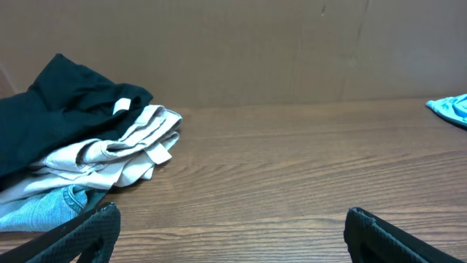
**Question:** If the hand keeps moving straight where it points, how far until the fingertips are level with the cloth at [38, 212], in centimetres? Leave out the unit.
**Answer:** 13.0

**Question:** Left of the end effector or right of it, where's the cloth at [38, 212]?
**Answer:** left

**Question:** Left of the end effector or right of it, where's the black garment at [57, 115]?
**Answer:** left

**Question:** What's the remaining forward stroke to the black garment at [57, 115], in centimetres? Leave out the unit.
**Answer:** 23.9

